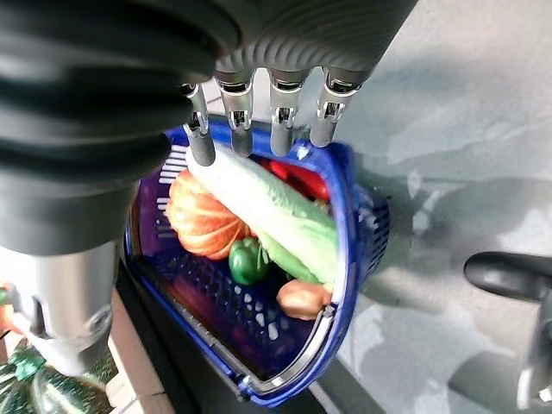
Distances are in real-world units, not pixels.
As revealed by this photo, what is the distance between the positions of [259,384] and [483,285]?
43.7 cm

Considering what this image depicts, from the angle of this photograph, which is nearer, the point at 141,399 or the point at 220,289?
the point at 141,399

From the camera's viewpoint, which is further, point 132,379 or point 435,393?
point 435,393

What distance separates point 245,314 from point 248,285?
73 mm

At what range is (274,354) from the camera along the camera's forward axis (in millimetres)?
385

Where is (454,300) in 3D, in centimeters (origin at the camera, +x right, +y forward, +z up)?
(39.2, 56.4, -16.7)

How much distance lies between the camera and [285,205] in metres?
0.392

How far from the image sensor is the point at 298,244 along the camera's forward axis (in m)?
0.374

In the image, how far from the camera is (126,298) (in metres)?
0.464

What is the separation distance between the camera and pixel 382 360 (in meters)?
0.658

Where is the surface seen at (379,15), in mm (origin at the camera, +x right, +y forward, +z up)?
(28, 67, 50)

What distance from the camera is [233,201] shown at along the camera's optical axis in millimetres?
428

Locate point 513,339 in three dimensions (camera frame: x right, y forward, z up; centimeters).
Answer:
(46.9, 50.9, -22.5)

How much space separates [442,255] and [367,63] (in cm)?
61.0

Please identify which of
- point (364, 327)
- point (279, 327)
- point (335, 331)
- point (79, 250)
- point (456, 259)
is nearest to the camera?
point (79, 250)

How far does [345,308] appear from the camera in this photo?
275mm

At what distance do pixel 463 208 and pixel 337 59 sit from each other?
60.4 centimetres

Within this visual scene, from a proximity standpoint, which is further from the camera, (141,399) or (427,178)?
(427,178)

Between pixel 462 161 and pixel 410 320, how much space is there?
1.169 feet

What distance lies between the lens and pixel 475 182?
53.8cm

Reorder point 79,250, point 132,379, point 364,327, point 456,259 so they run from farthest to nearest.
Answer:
point 364,327 > point 456,259 > point 132,379 > point 79,250

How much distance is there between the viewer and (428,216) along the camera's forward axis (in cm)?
59.0

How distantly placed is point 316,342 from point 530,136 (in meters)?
0.538
